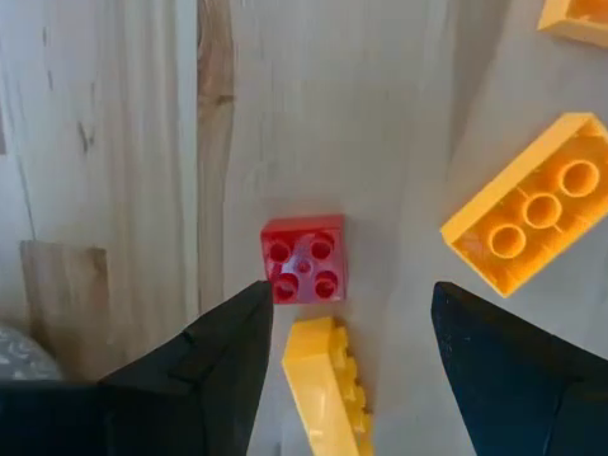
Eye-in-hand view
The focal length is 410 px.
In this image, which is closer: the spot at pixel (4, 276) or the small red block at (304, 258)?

small red block at (304, 258)

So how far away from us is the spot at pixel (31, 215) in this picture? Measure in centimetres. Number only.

19.5

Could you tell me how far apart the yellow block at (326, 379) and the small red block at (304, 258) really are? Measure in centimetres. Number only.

4.9

